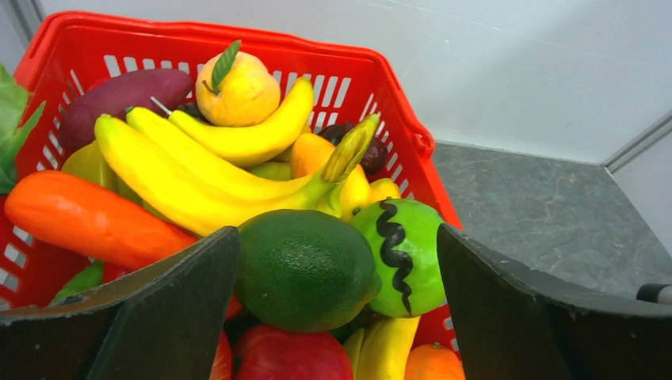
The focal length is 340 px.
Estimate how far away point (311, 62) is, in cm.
37.2
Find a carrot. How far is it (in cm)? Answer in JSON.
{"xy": [63, 209], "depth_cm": 19.4}
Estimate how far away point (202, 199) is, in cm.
22.7
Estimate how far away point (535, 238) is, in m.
0.623
